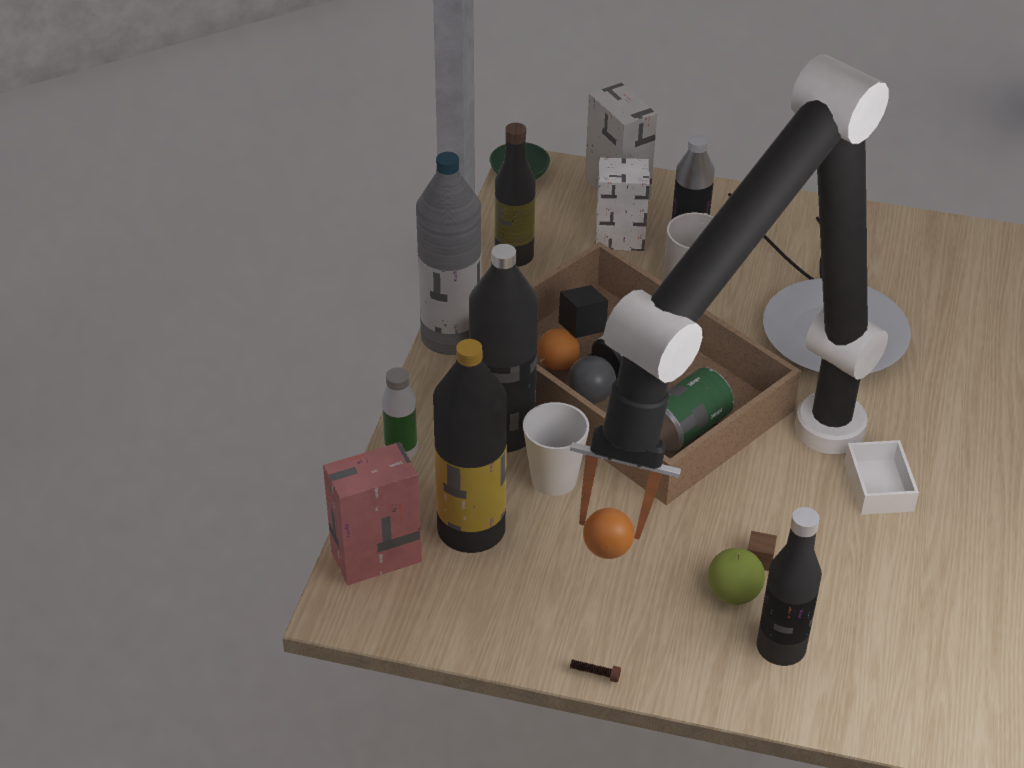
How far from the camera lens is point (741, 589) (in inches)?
80.79

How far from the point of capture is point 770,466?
2266mm

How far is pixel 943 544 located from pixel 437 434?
66.9cm

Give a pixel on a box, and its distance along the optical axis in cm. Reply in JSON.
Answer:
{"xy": [622, 203], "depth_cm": 253.4}

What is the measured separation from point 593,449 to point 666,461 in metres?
0.287

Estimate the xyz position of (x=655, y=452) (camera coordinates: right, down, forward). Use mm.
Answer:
(159, 76, 1884)

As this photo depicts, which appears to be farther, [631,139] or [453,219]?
[631,139]

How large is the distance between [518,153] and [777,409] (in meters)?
0.525

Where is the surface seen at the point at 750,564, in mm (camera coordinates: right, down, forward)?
(289, 219, 2059)

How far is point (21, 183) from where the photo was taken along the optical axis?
13.519 feet

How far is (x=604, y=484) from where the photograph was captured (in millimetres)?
2239

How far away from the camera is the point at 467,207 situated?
226.4cm

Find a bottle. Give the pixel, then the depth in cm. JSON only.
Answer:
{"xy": [447, 255], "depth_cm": 229.5}

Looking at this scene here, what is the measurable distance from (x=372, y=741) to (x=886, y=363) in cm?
115.8

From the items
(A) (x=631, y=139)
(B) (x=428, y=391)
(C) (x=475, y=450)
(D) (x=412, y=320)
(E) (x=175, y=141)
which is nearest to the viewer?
(C) (x=475, y=450)

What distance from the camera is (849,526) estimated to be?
2.189m

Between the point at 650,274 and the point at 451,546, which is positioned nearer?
the point at 451,546

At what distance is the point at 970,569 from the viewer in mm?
2138

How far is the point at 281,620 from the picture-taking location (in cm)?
315.2
